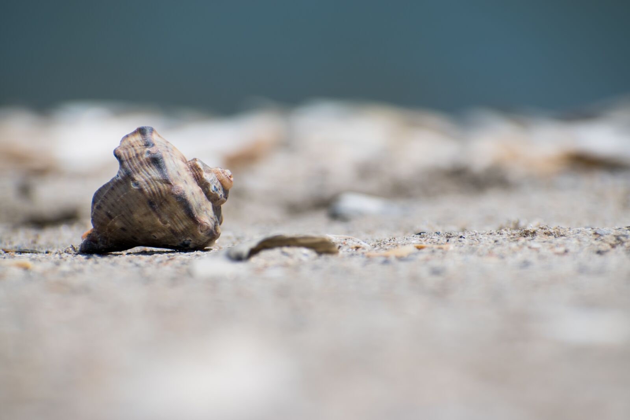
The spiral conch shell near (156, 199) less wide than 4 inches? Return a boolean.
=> True
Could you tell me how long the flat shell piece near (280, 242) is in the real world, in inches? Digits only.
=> 1.5
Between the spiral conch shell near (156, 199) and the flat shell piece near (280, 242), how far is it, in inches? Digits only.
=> 2.2
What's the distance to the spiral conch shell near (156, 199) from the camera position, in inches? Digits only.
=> 9.9
